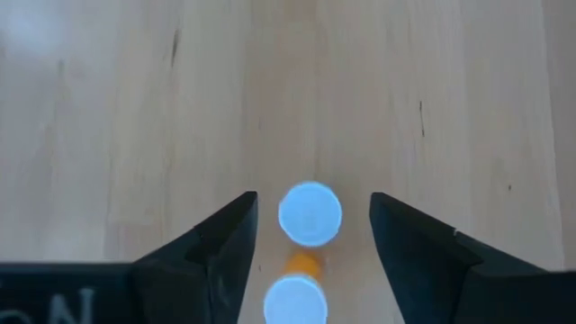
Q1. Which gripper-frame move puts the fingers right at the round white cap @ 310,208, in m?
A1. Left 0.001 m, down 0.004 m and forward 0.008 m

